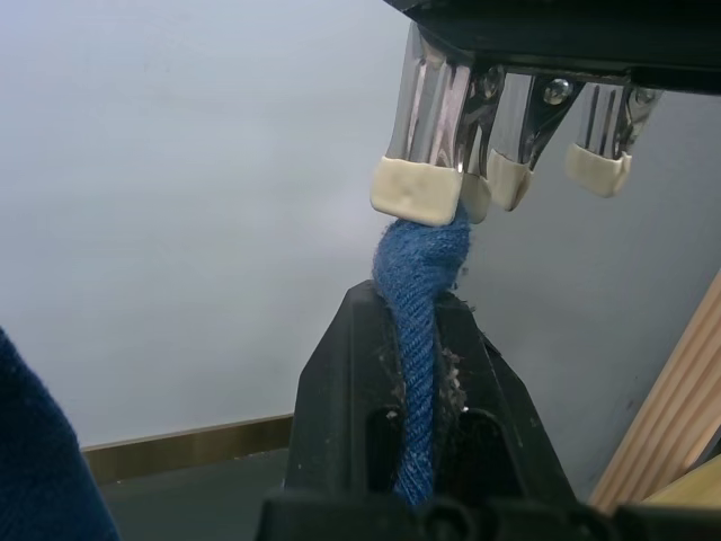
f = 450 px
Could you tell me how far apart the blue sock at (419, 339) and the spot at pixel (416, 283) really are in m? Tell me briefly.
0.011 m

Could you tell me how far apart the metal clip at (423, 125) and the spot at pixel (399, 291) really are in m? Tell me briefly.
0.032 m

Could you tell me how far apart the spot at pixel (309, 522) and the spot at pixel (525, 149) really are in m? Tell me briefly.
0.133 m

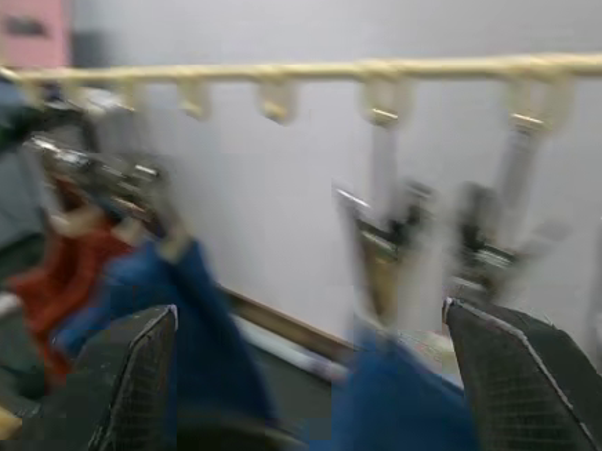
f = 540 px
Could you tell me how far apart the spot at pixel (82, 422) and the spot at pixel (144, 397) really are in m? Tell me briefly.
0.015 m

Could you tell me how far apart the spot at pixel (144, 317) and the spot at pixel (474, 341) really are in m? Tell me briefly.
0.058 m

Could you tell me how far apart the spot at pixel (124, 381) and the spot at pixel (203, 269) really are in m? Tell me briefly.
0.172 m

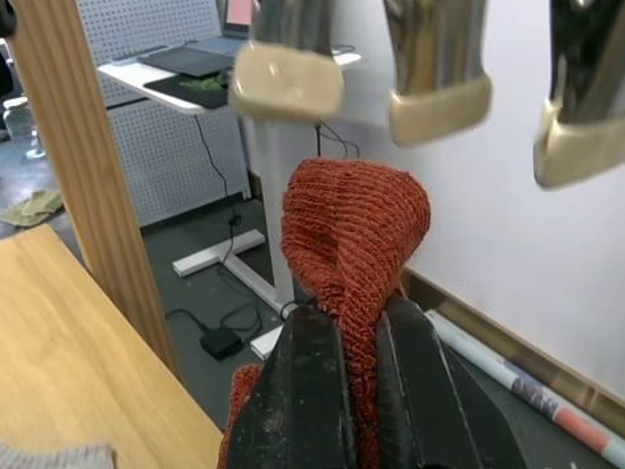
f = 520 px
Could you tell me how far apart the brick red knit sock at (348, 232) and the spot at pixel (437, 368) really are in m? Tell me briefly.
0.030 m

Could you tell me how far apart the spot at pixel (90, 94) and the spot at pixel (624, 4) really are in m? Tell me briefly.
0.343 m

Could you tell me how far apart the spot at pixel (325, 224) and the spot at pixel (412, 406) really are in m? Tell me briefly.
0.040 m

